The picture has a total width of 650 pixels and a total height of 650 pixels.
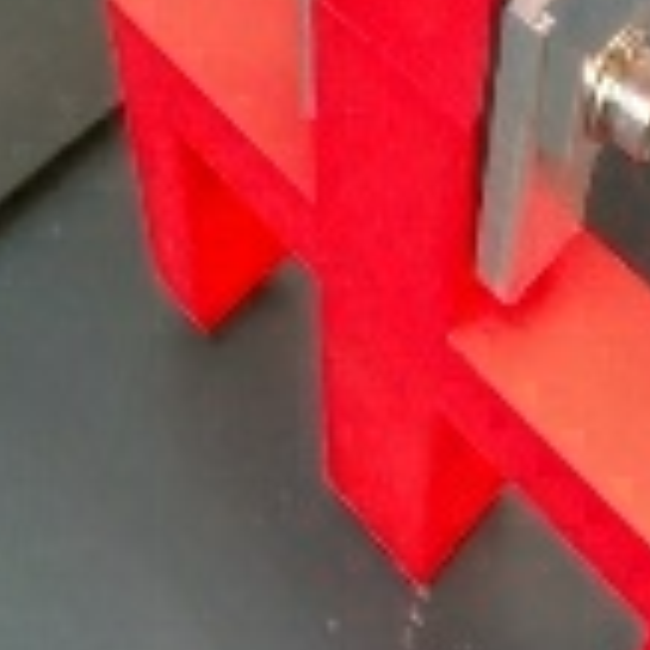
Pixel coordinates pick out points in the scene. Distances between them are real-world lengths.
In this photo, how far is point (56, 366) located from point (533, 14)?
16.1cm

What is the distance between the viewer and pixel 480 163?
0.454ft

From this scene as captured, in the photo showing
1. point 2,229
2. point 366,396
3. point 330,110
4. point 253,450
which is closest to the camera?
point 330,110

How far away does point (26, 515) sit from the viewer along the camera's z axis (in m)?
0.219

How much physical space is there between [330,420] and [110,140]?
111mm

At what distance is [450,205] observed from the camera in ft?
0.463

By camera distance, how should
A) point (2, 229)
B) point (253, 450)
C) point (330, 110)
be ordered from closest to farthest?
point (330, 110) < point (253, 450) < point (2, 229)

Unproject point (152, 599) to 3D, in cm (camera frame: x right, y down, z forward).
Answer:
(-3.8, 4.5, 20.6)

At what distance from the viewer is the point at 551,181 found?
134mm

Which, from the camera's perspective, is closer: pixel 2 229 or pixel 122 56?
pixel 122 56

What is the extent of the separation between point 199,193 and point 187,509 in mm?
56

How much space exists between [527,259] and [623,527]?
0.034 meters

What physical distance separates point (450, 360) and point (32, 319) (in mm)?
132

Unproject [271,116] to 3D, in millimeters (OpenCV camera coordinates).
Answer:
(-10, -31, 184)

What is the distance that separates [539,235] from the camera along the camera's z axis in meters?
0.140

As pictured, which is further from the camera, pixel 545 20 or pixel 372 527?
pixel 372 527

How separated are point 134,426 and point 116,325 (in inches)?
1.01

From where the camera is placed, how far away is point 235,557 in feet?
0.692

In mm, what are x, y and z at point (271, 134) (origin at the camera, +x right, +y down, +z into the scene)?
(-10, -28, 182)

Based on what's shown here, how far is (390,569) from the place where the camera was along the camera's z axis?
0.207 meters

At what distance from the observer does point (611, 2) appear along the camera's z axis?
110 mm

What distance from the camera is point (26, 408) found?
23.4cm
